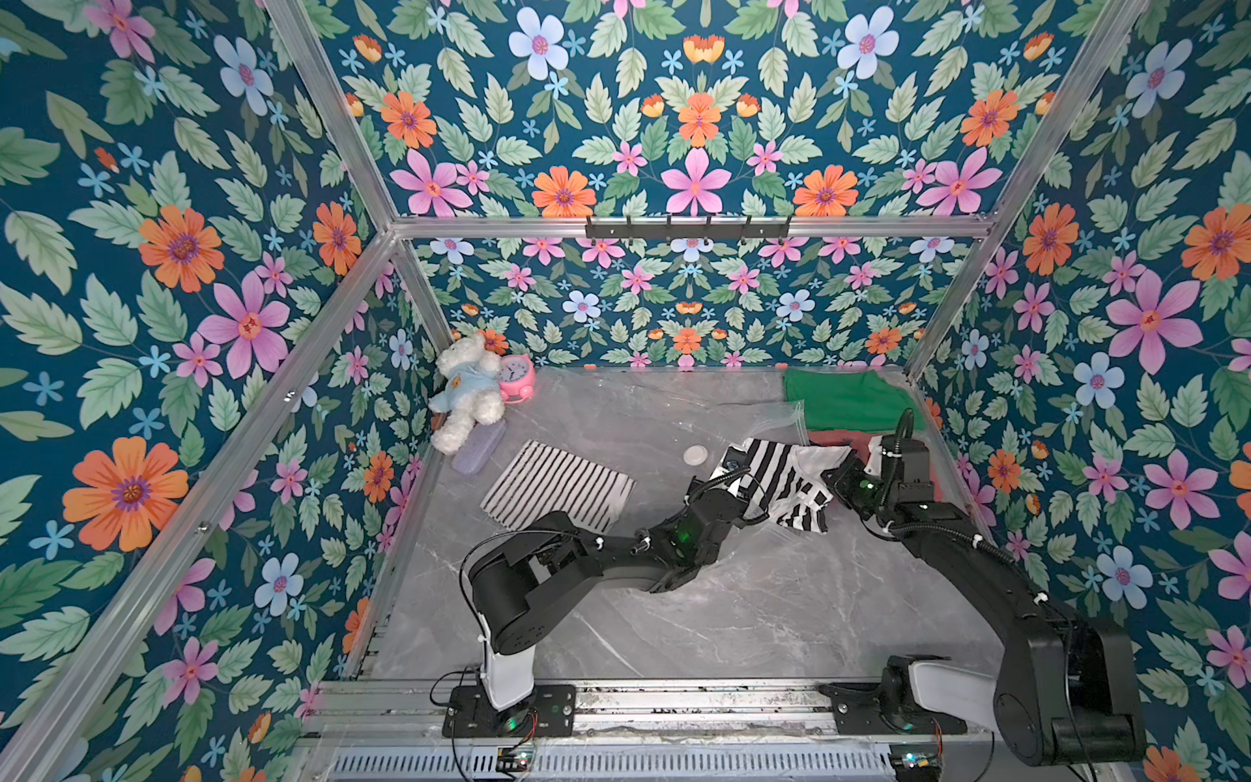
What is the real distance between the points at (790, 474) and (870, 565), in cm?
22.2
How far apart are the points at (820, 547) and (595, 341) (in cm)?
69.8
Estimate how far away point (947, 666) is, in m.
0.609
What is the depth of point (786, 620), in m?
0.844
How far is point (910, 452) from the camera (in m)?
0.666
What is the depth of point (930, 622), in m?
0.837
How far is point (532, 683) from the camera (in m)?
0.638
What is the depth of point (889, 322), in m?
1.158
